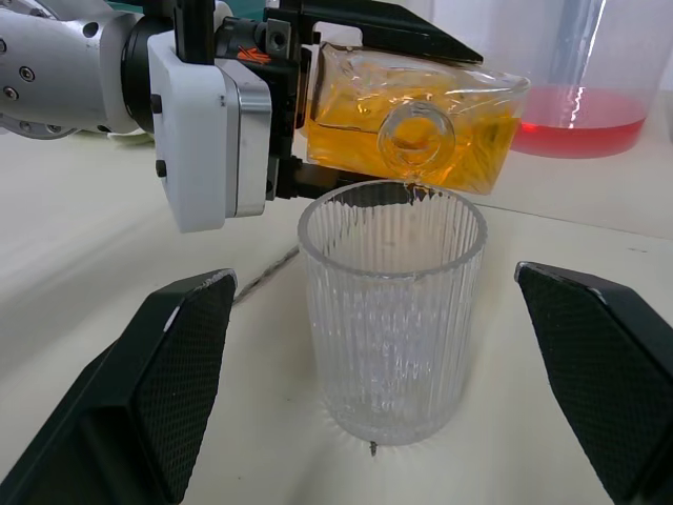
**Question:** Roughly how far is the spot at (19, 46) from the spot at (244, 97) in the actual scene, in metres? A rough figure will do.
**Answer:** 0.10 m

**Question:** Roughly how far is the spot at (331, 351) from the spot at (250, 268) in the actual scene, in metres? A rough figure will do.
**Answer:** 0.13 m

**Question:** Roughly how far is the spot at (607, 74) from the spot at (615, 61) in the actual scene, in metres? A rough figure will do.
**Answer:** 0.01 m

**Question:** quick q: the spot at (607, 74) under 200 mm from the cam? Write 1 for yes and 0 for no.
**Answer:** 0

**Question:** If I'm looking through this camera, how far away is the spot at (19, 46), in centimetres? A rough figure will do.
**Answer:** 15 cm

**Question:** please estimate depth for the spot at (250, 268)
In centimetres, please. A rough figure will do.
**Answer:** 28 cm

